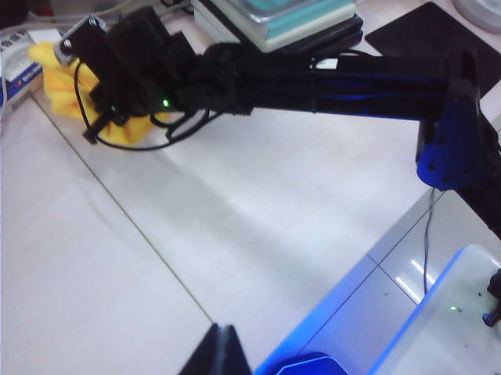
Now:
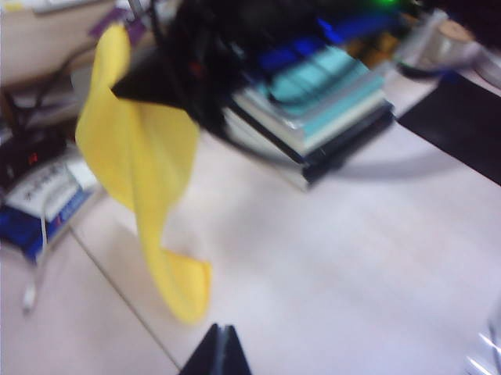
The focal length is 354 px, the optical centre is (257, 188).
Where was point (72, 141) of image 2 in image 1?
[35, 13]
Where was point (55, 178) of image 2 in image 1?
[17, 43]
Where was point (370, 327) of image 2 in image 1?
[300, 206]
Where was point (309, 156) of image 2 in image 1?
[269, 53]
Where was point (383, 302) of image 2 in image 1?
[316, 189]
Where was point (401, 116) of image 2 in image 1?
[370, 33]
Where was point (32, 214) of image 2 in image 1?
out of view
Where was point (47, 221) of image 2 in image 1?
[7, 80]
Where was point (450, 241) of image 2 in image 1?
[387, 148]
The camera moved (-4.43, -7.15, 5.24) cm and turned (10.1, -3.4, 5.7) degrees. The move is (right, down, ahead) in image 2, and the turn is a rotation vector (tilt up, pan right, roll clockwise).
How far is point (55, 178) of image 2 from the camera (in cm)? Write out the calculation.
In image 1: (17, 43)
Lens distortion: small
Corrected for the turn = (17, 43) rotated by (-10.1, 3.4, -5.7) degrees = (48, 136)
Parallax in y = 136 - 178 = -42 px
Pixels from centre = 136 - 188 = -52 px
Depth = (focal length * move down - pixels from centre * move ahead) / parallax = (354 * (-7.15) - (-52) * 5.24) / (-42) = (-2531.1 - (-272.48)) / (-42) = -2258.62 / (-42) = 53.8 cm
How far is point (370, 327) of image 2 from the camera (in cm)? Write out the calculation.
In image 1: (300, 206)
Lens distortion: small
Corrected for the turn = (300, 206) rotated by (-10.1, 3.4, -5.7) degrees = (328, 265)
Parallax in y = 265 - 327 = -62 px
Pixels from centre = 265 - 188 = 77 px
Depth = (focal length * move down - pixels from centre * move ahead) / parallax = (354 * (-7.15) - 77 * 5.24) / (-62) = (-2531.1 - 403.48) / (-62) = -2934.58 / (-62) = 47.3 cm
